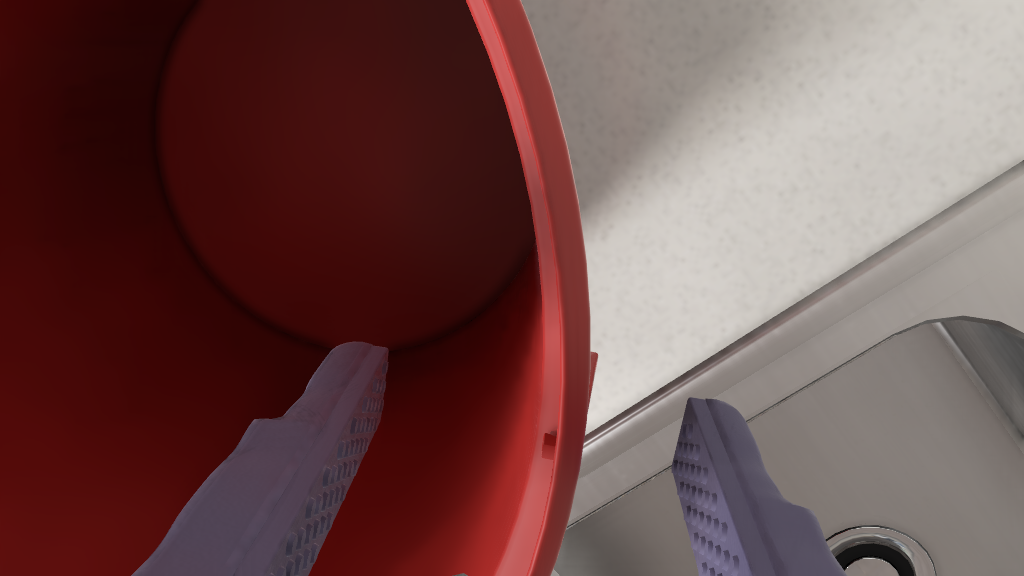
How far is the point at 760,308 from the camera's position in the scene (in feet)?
1.269

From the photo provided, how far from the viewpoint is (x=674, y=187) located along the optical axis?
14.88 inches

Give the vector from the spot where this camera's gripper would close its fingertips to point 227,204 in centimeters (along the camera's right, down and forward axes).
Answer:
(-15.0, -6.8, 24.8)

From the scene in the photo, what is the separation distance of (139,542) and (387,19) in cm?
24.4

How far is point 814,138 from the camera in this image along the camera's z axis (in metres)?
0.362

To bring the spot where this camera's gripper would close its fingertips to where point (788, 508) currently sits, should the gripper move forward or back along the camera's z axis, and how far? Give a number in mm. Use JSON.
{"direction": "back", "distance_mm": 41}

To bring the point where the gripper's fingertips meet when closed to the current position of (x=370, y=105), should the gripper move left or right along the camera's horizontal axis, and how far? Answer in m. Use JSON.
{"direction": "left", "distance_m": 0.072}

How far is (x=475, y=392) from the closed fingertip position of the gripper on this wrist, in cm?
14.1

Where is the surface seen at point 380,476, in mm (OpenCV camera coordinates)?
(-49, 71, 303)

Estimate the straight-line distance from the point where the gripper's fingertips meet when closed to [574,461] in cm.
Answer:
3.3

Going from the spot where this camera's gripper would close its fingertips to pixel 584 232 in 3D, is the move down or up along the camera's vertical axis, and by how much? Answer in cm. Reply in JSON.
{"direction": "up", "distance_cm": 5.2}

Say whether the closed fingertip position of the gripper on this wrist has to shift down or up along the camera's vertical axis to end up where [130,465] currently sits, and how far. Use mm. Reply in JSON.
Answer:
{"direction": "down", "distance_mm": 45}

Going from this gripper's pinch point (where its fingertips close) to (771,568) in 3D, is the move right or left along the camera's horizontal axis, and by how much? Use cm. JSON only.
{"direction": "right", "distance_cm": 3.2}

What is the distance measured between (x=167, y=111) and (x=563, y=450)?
34.8 cm

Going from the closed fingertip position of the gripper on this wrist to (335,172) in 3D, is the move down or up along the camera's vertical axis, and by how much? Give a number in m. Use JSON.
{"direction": "up", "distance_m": 0.082}

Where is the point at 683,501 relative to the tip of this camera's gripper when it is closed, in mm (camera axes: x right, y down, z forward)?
(28, 16, -13)

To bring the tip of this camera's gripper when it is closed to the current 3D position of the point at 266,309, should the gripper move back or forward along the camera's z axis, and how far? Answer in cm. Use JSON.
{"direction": "forward", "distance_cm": 26.1}

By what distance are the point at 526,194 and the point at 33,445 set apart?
22.9 centimetres

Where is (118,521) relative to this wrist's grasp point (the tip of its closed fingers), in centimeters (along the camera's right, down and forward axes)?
(-14.7, 6.0, 12.7)

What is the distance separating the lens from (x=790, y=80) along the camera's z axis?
1.170 feet
